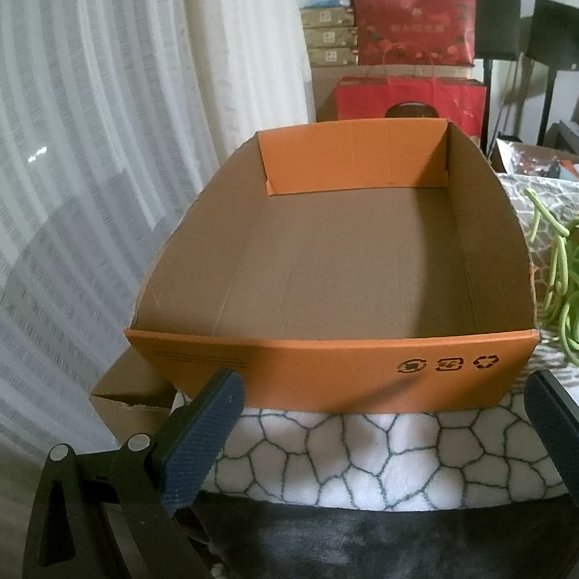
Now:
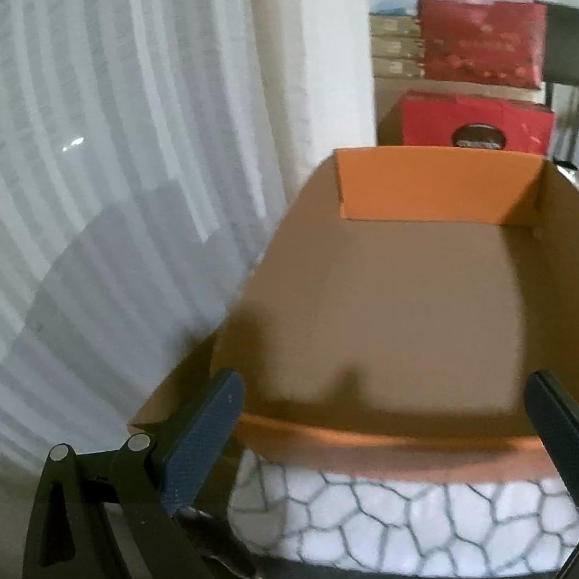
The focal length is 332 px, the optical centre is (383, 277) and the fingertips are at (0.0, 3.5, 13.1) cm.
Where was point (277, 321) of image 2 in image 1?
[196, 283]
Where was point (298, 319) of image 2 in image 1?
[219, 279]
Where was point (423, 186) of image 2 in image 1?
[338, 158]
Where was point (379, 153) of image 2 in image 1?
[297, 132]
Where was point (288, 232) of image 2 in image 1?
[206, 205]
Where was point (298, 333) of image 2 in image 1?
[219, 291]
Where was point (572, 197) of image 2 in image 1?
[471, 153]
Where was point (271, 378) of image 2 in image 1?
[189, 330]
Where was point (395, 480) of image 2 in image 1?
[296, 411]
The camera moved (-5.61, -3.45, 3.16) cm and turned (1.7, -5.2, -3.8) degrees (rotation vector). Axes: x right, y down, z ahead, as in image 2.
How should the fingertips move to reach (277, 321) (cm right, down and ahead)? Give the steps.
In image 1: (196, 283)
Lens distortion: too large to triangulate
Estimated depth ~ 23.3 cm
Right of the camera ~ -7.8 cm
Down from the camera ~ 3.2 cm
Offset = (right, down, depth) - fingertips = (-7.8, 3.2, 23.3) - (0.0, 3.5, 13.1) = (-7.8, -0.3, 10.2) cm
Between the fingers? no
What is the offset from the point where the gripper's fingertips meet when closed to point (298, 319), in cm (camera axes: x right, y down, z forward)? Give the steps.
In image 1: (219, 279)
Lens distortion: too large to triangulate
Estimated depth ~ 26.5 cm
Right of the camera ~ -7.0 cm
Down from the camera ~ 3.5 cm
Offset = (right, down, depth) - fingertips = (-7.0, 3.5, 26.5) - (0.0, 3.5, 13.1) = (-7.0, 0.0, 13.4) cm
Between the fingers? no
